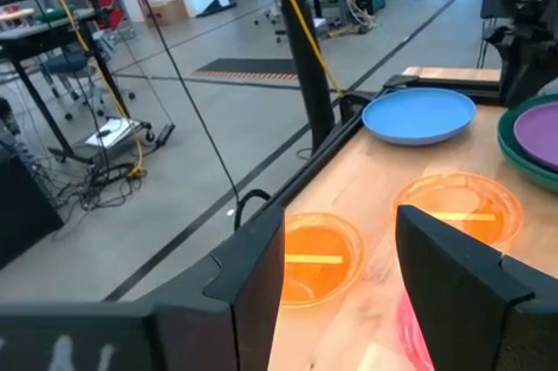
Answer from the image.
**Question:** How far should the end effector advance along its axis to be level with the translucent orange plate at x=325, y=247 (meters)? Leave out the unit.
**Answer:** 0.329

